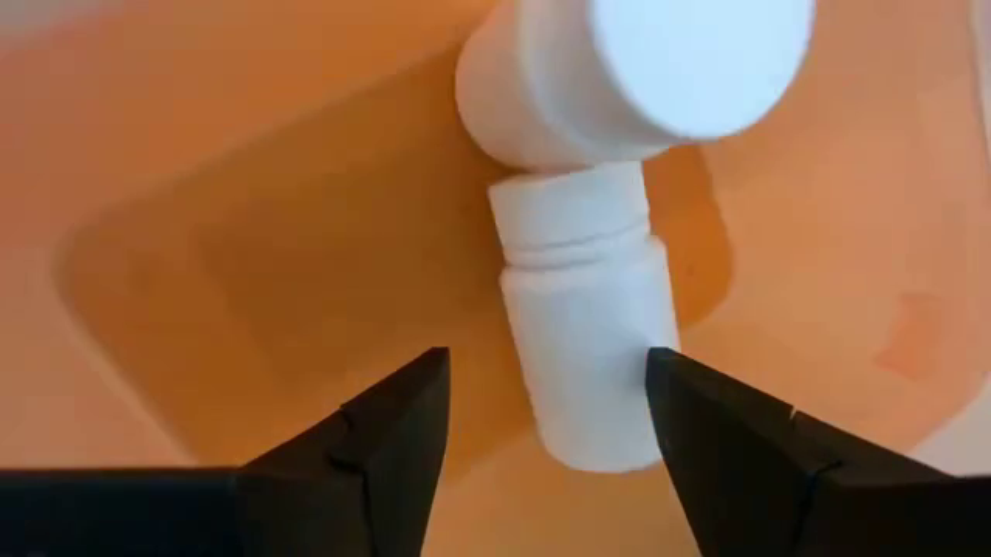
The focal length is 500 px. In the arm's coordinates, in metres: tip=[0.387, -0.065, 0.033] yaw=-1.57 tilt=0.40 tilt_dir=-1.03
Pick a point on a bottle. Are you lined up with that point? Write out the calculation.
Bottle: pixel (586, 283)
Where the gripper would land: (530, 355)
Gap right in the picture ≈ 0.008 m
Gap up in the picture ≈ 0.018 m
Picture right, in the arm's axes = (cos(yaw), sin(yaw)) = (cos(-1.57), sin(-1.57)) = (0.001, -1.000)
Picture up, in the arm's axes = (-sin(yaw), cos(yaw)) = (1.000, 0.001)
Move = gap right × picture right + gap up × picture up = 0.008 × (0.001, -1.000) + 0.018 × (1.000, 0.001) = (0.018, -0.008) m
New position = tip + move = (0.387, -0.065) + (0.018, -0.008) = (0.405, -0.073) m
Length of the move = √(0.018² + (-0.008)²) = 0.01970 m
Lined up (within 0.02 m)? 0.01970 < 0.02, so yes
